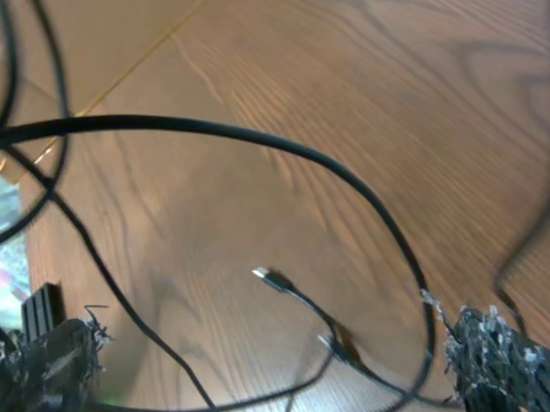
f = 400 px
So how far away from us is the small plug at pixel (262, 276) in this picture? 45.5 centimeters, roughly.
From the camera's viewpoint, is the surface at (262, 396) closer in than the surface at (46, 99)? yes
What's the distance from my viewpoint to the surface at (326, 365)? Roughly 37.9 centimeters from the viewpoint.
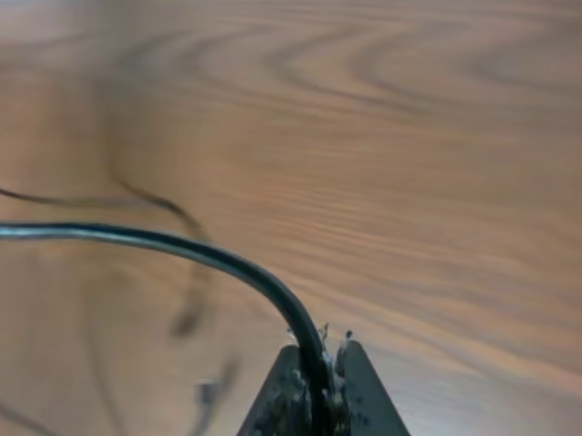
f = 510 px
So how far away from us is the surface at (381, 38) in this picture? 46.4 centimeters, roughly.
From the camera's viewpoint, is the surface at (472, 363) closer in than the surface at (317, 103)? yes
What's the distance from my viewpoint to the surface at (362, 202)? Roughly 43.4 centimeters from the viewpoint.
